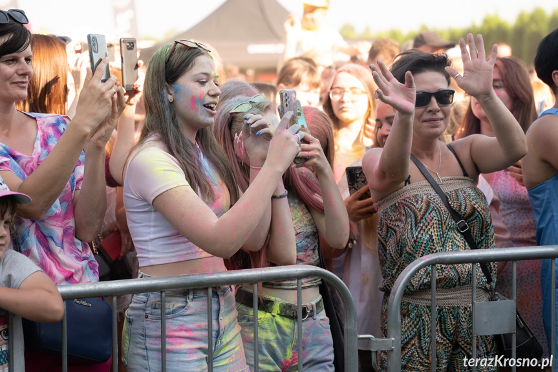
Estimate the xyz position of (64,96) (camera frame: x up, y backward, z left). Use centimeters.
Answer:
(48, -308, 115)

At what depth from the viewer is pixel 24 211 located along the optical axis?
2.08 meters

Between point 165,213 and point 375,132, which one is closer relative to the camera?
point 165,213

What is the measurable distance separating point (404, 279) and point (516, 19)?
15.7 metres

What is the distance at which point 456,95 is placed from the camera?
571cm

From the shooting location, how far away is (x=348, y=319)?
2.35m

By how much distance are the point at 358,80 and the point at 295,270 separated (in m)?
2.30

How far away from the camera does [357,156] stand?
13.8ft

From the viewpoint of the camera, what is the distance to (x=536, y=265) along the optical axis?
11.4 feet

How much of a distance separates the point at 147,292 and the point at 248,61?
38.4ft

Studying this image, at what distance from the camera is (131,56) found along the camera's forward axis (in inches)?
95.7

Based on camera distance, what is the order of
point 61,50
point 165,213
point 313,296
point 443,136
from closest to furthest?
point 165,213, point 313,296, point 61,50, point 443,136

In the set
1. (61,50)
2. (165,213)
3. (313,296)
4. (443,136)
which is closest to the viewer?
(165,213)

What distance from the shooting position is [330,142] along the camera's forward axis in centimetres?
317

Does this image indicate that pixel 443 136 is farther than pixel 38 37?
Yes

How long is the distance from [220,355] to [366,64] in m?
4.42

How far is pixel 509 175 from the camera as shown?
3.66m

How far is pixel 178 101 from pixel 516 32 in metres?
15.6

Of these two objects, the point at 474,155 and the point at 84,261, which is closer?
the point at 84,261

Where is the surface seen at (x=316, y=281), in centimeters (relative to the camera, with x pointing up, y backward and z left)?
(-44, -265, -17)

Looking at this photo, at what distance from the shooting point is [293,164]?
2.63 metres

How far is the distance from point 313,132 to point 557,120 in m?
1.27

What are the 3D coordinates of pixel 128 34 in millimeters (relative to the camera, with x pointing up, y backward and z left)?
(1990, -7590, 1973)
